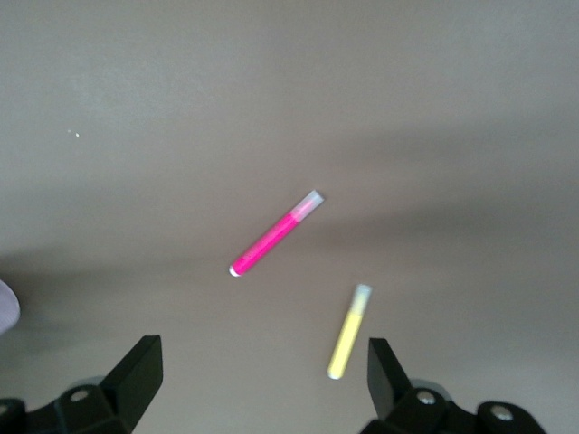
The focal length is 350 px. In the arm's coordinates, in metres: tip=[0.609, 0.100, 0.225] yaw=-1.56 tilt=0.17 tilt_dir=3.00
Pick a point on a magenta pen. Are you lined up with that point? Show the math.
Magenta pen: pixel (292, 219)
Spot straight below the gripper: (285, 214)
Offset right in the image ≈ 0.008 m
Offset up in the image ≈ -0.003 m
Image right, in the arm's axes = (cos(yaw), sin(yaw)) = (cos(-1.56), sin(-1.56)) = (0.011, -1.000)
Image up, in the arm's axes = (-sin(yaw), cos(yaw)) = (1.000, 0.011)
Move = offset right · image right + offset up · image up = 0.008 · (0.011, -1.000) + (-0.003) · (1.000, 0.011) = (-0.003, -0.008) m
Target = tip + move = (0.609, 0.100) + (-0.003, -0.008) = (0.606, 0.092) m
Distance to move = √((-0.003)² + (-0.008)²) = 0.009 m
Lined up (within 0.02 m)? 0.009 < 0.02, so yes
